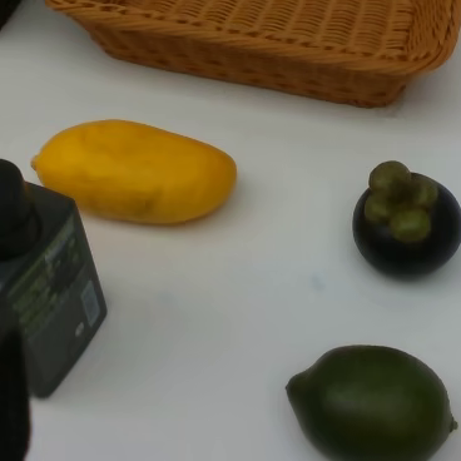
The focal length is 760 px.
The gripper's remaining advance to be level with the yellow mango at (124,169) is 32.1 cm.
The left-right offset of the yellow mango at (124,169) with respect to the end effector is 7.9 cm to the left.
